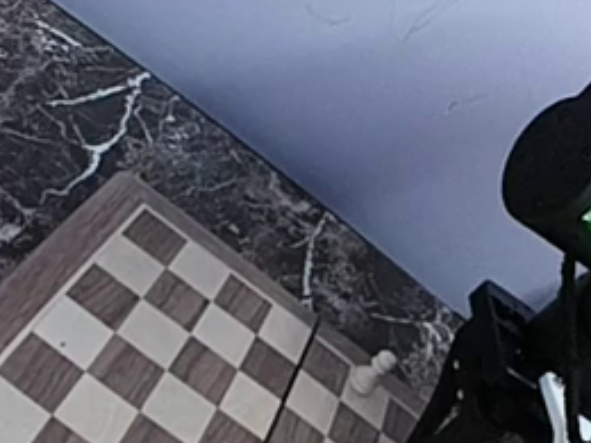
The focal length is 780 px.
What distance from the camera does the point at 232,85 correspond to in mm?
651

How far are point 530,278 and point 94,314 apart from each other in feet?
1.38

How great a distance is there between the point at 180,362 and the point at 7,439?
0.10 meters

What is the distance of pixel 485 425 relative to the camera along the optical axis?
0.36m

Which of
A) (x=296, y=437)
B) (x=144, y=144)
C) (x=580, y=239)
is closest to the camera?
(x=580, y=239)

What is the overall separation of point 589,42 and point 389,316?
260mm

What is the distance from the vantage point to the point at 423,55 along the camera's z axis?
0.60 m

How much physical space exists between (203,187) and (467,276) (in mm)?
263

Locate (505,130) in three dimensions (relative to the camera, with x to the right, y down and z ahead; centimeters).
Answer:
(16.7, -7.5, 60.7)

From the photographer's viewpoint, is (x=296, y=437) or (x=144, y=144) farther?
(x=144, y=144)

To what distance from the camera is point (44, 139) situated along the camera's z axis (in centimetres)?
46.2

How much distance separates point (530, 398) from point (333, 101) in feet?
1.16

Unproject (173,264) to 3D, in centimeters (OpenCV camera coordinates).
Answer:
(-6.5, 2.3, 41.2)

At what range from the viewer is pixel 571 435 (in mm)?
308

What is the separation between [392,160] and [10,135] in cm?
31.8

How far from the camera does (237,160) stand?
57.6 cm

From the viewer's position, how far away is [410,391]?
461 mm

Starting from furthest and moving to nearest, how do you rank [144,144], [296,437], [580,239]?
[144,144] → [296,437] → [580,239]

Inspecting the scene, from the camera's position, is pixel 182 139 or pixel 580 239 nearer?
pixel 580 239

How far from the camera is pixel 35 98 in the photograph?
1.593 feet

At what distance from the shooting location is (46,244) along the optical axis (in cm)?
36.7

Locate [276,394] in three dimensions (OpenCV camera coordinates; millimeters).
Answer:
(-10, 87, 389)
